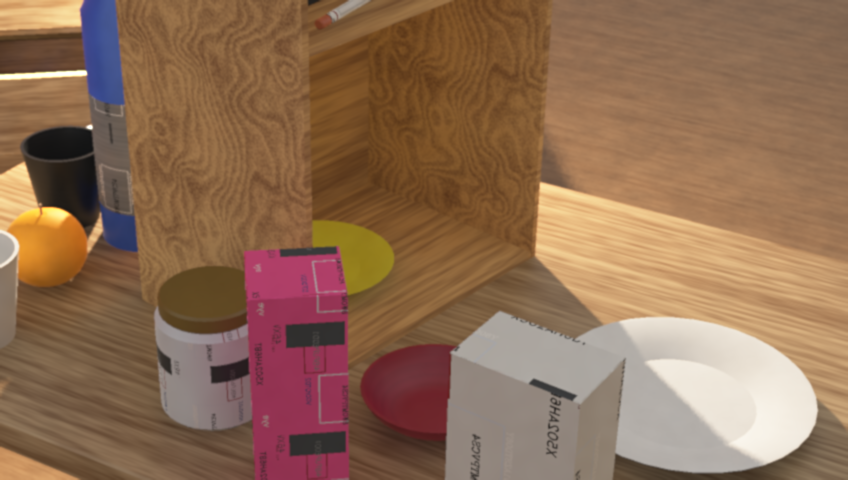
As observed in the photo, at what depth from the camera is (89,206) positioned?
140.6 centimetres

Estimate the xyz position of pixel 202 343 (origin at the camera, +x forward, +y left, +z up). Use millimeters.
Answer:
(1088, 169, -79)

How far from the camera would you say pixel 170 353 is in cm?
110.4

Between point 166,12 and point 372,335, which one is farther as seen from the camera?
point 372,335

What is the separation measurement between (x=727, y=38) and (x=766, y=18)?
0.194 m

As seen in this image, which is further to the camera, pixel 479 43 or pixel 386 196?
pixel 386 196

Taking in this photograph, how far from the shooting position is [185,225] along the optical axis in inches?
47.76

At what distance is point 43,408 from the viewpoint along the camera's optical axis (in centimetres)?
115.8

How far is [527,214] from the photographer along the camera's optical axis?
1364 millimetres

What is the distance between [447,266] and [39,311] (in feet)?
1.236

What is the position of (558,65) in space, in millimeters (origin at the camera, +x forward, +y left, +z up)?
(3401, -321, 416)

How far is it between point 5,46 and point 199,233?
108.1cm

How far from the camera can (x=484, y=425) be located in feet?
3.124

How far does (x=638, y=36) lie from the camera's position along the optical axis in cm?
357.4

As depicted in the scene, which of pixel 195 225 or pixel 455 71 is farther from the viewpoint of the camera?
pixel 455 71

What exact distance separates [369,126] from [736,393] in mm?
487

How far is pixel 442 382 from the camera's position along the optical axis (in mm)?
1190
